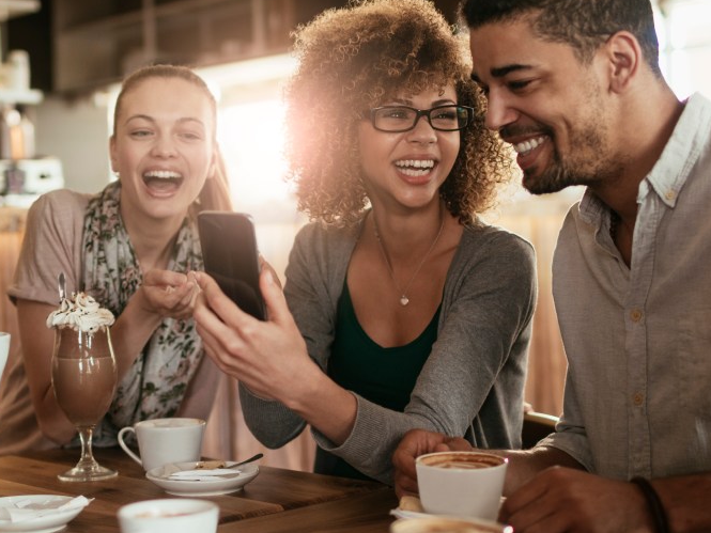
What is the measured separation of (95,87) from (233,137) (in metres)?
1.08

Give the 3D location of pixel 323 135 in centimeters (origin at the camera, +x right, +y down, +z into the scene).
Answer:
(-7, -28, 251)

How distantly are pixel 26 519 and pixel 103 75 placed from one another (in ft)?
24.7

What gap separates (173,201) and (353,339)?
1.75ft

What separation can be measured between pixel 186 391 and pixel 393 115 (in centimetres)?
71

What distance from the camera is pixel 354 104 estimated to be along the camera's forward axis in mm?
2360

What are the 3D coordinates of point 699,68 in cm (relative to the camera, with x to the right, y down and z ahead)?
(213, -123, 750)

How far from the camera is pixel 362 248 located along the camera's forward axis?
232cm

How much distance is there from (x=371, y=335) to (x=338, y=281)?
138 mm

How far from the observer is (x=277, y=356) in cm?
171

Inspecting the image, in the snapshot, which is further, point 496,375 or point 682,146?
point 496,375

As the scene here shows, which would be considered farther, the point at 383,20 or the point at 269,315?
the point at 383,20

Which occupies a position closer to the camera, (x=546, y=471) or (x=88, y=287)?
(x=546, y=471)

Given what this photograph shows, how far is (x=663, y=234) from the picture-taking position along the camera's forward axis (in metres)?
1.73

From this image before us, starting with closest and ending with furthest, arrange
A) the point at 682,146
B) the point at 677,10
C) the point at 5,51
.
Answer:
the point at 682,146, the point at 677,10, the point at 5,51

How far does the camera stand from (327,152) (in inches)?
97.6

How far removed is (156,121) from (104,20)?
630 cm

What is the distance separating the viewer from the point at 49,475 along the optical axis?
73.7 inches

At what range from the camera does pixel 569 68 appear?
1.79 metres

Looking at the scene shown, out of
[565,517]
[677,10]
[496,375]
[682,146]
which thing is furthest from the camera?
[677,10]

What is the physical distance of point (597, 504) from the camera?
132 centimetres

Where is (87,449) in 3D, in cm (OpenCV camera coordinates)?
(-43, 29, 187)

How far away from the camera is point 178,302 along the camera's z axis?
215 centimetres
